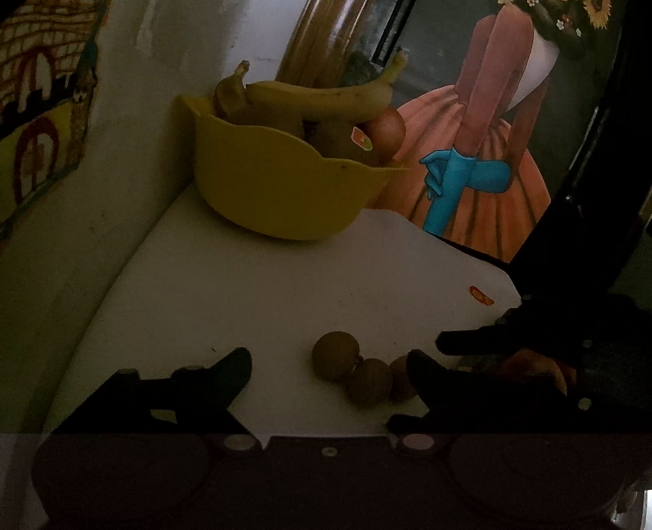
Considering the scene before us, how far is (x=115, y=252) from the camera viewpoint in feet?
0.540

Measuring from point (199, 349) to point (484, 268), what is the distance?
0.437 metres

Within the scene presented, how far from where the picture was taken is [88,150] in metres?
0.098

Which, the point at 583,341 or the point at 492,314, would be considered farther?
the point at 492,314

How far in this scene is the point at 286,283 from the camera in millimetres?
232

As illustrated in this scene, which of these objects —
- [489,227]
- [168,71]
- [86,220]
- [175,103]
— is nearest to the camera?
[86,220]

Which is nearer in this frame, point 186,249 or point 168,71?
point 168,71

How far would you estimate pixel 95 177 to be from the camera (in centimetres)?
11.4

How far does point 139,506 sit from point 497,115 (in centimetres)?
78.8

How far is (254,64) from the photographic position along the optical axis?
0.987 ft

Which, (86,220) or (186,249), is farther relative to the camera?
(186,249)

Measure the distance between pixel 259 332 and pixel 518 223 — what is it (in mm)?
829

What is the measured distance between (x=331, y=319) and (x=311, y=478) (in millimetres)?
173

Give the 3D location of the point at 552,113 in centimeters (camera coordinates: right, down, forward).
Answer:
(57.6, -43.4, 53.5)

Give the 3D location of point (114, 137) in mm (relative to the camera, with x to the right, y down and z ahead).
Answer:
(-115, -78, 120)

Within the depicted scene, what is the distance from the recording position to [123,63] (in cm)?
9.5

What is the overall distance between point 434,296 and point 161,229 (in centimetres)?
26.9

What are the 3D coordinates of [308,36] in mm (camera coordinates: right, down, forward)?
(-25, -296, 279)

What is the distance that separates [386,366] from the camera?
170 millimetres

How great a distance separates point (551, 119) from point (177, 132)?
2.722ft

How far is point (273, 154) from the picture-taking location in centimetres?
18.7

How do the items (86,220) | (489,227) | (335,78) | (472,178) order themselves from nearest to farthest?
1. (86,220)
2. (335,78)
3. (472,178)
4. (489,227)

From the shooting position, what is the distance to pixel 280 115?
0.200 meters
